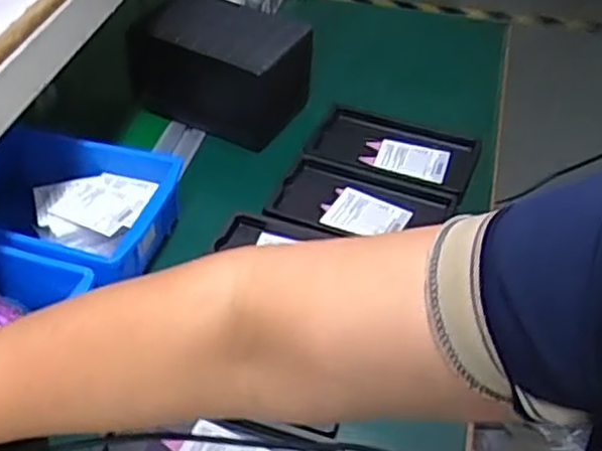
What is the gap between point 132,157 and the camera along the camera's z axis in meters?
0.633

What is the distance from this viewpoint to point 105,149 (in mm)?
637

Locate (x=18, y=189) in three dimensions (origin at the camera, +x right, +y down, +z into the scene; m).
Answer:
(-0.265, -0.034, 0.667)

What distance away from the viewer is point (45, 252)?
0.540 m

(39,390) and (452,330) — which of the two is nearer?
(452,330)

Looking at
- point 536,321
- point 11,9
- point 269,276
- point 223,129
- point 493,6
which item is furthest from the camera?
point 493,6

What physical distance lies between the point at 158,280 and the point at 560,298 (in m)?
0.195

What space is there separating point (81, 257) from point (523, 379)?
1.167 feet

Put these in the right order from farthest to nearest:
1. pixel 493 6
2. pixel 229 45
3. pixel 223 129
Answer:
1. pixel 493 6
2. pixel 223 129
3. pixel 229 45

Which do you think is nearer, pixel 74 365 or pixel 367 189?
pixel 74 365

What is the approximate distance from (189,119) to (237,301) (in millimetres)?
458

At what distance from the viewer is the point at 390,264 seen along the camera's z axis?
320 millimetres

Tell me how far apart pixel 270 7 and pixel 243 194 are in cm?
36.7

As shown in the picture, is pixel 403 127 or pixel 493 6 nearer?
pixel 403 127

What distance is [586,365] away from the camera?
269mm

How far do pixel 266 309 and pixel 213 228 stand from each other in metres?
0.368

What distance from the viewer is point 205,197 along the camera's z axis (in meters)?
0.700

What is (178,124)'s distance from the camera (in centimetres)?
76.0

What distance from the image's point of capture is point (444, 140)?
75.2cm

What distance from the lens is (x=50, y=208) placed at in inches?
23.88

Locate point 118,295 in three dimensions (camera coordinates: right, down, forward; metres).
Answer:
(-0.096, 0.037, 0.375)

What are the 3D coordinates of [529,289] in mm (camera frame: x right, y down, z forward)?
(88, 25, 286)

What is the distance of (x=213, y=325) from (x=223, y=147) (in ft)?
1.351
